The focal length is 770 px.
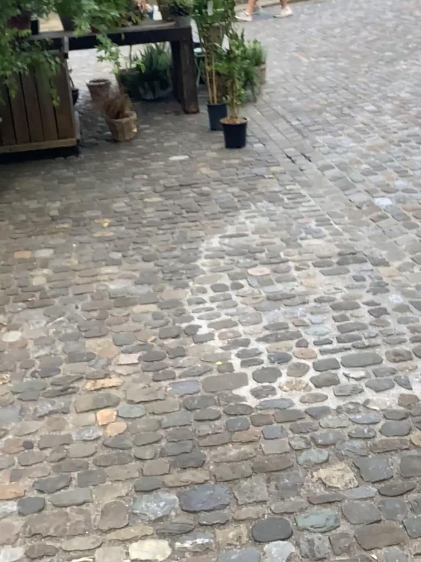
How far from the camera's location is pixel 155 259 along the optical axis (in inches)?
153

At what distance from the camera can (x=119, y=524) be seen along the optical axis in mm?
2184

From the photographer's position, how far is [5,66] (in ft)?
13.3

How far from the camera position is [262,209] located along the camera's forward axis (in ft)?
14.5

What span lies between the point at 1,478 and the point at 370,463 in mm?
1118

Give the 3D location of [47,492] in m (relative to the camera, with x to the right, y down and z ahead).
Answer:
(-0.48, 0.62, 2.33)

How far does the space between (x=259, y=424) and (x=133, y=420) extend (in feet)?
1.39

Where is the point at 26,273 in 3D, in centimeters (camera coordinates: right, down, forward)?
(-91, -4, 381)

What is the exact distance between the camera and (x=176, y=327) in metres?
3.22

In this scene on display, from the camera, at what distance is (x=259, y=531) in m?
2.13

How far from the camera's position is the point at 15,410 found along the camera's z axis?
2740mm

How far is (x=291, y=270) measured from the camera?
364 centimetres

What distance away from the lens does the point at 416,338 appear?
3002 mm

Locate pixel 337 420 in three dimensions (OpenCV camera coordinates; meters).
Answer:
(0.42, 0.45, 2.56)
